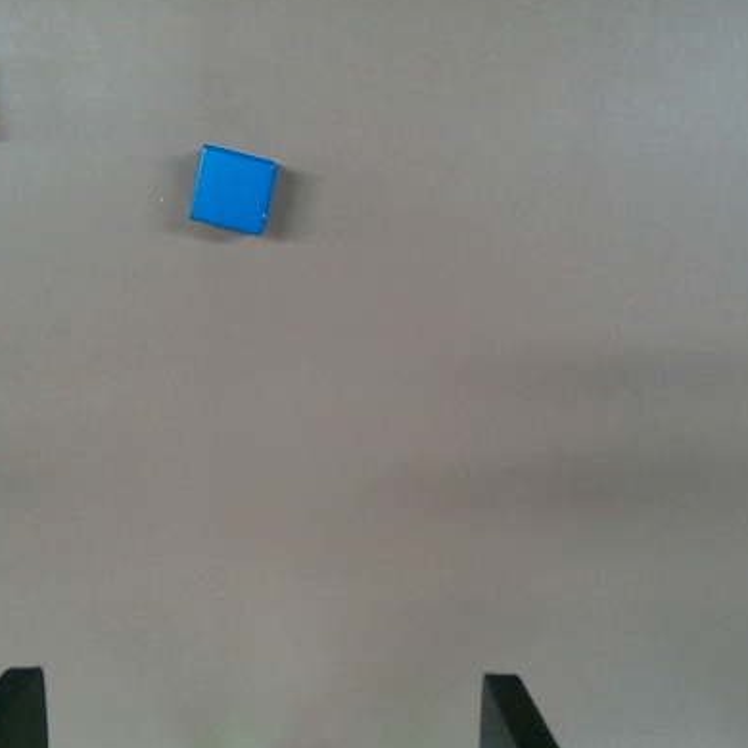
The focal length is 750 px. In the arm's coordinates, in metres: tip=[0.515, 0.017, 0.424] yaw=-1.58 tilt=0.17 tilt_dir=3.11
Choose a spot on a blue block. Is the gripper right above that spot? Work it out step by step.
Blue block: at (233, 187)
Going straight down, the gripper lands at: (303, 340)
Error right in the image ≈ -0.044 m
Error up in the image ≈ 0.113 m
Image right, in the arm's axes = (cos(yaw), sin(yaw)) = (cos(-1.58), sin(-1.58)) = (-0.009, -1.000)
Image up, in the arm's axes = (-sin(yaw), cos(yaw)) = (1.000, -0.009)
Move = error right * image right + error up * image up = -0.044 * (-0.009, -1.000) + 0.113 * (1.000, -0.009) = (0.113, 0.043) m
Target = tip + move = (0.515, 0.017) + (0.113, 0.043) = (0.628, 0.060) m
Length of the move = sqrt(0.113^2 + 0.043^2) = 0.121 m
Lined up (within 0.02 m)? 0.121 >= 0.02, so no
